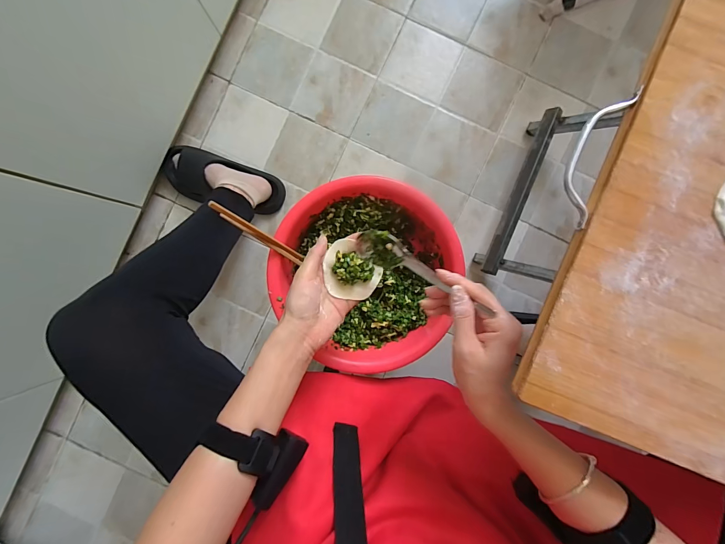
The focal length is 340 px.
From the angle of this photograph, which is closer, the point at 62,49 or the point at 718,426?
the point at 718,426

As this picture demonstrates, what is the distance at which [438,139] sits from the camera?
80.7 cm

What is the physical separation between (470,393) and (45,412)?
108.3 cm

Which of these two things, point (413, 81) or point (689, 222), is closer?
point (689, 222)

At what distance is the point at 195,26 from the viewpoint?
2.226 ft

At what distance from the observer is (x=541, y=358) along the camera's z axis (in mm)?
231

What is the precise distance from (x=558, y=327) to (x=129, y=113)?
0.796 metres

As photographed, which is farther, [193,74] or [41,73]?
[193,74]

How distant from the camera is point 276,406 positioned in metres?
0.333

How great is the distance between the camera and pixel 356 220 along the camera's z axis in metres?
0.513

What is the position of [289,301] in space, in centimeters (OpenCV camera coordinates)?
(-7.6, 3.1, 35.3)

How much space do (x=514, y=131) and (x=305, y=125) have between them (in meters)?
0.496

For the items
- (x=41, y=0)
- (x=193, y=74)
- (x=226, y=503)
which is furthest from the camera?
(x=193, y=74)

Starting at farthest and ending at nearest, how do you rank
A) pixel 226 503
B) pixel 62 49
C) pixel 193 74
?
pixel 193 74 → pixel 62 49 → pixel 226 503

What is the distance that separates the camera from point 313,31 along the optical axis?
794 mm

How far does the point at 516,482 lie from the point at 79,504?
1132mm

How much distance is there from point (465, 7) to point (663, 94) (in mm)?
753

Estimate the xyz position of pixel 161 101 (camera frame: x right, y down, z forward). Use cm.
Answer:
(-42.2, -35.8, 71.1)

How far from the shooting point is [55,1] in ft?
1.499

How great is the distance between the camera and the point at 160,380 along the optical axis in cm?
46.4

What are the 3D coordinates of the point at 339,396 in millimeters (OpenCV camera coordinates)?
(-32, 176, 479)

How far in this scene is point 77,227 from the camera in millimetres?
791

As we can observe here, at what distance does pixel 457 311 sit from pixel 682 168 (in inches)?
7.19
